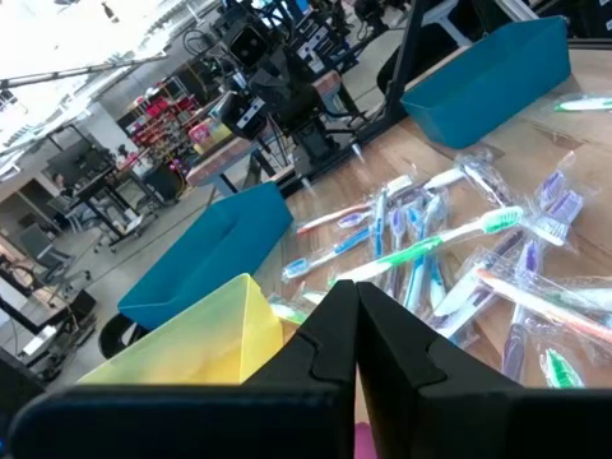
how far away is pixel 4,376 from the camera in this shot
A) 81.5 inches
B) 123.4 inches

B

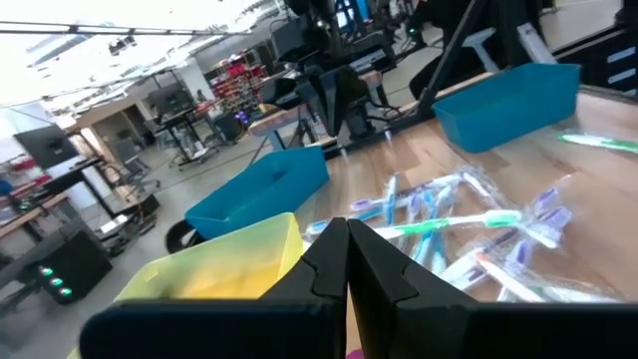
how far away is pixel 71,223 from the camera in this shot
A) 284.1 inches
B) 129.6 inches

B

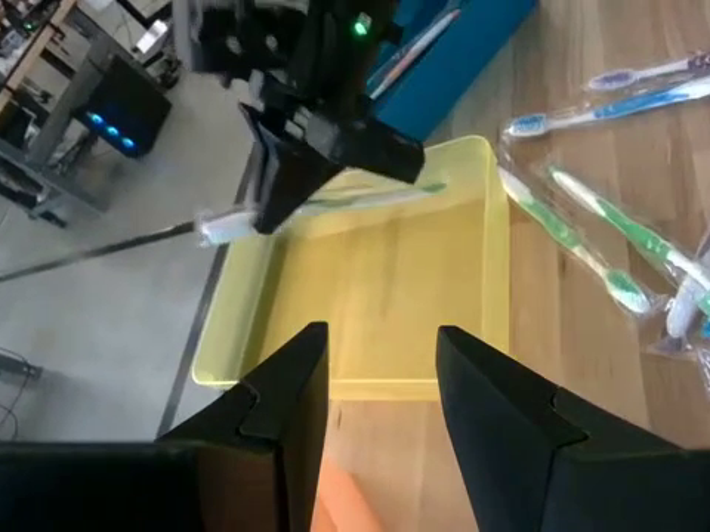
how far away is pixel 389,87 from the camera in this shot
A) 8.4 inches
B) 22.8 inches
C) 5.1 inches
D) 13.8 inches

B

